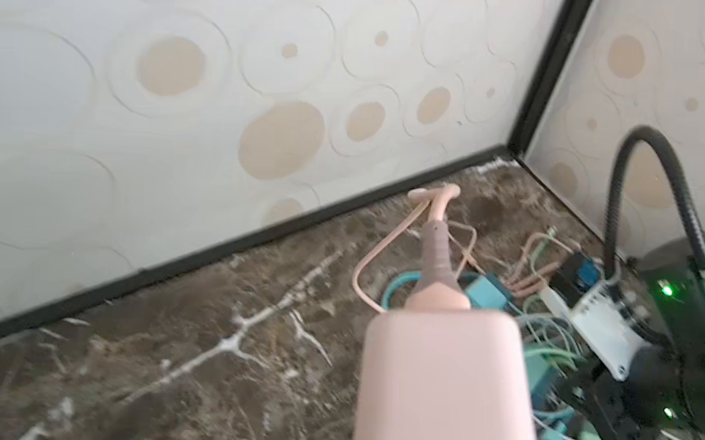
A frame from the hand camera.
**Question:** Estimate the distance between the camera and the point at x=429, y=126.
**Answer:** Its depth is about 74.4cm.

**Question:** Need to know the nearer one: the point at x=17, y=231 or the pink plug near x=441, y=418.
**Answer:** The pink plug near x=441, y=418, by the look of it.

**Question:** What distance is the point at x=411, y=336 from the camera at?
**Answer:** Around 8.5cm.

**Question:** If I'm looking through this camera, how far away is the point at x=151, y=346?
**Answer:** The point at x=151, y=346 sits about 55.0cm away.

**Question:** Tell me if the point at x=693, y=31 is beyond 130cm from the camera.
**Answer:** nope

